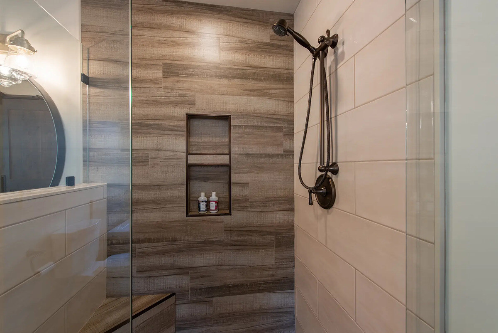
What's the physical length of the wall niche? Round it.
0.7 meters
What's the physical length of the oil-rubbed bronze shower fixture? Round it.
1.0 meters
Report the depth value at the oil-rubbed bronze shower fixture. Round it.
1.2 meters
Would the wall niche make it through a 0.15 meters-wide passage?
no
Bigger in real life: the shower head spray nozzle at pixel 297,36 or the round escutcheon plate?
the shower head spray nozzle
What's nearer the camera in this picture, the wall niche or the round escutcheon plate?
the round escutcheon plate
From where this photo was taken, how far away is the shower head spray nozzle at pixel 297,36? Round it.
1.3 meters
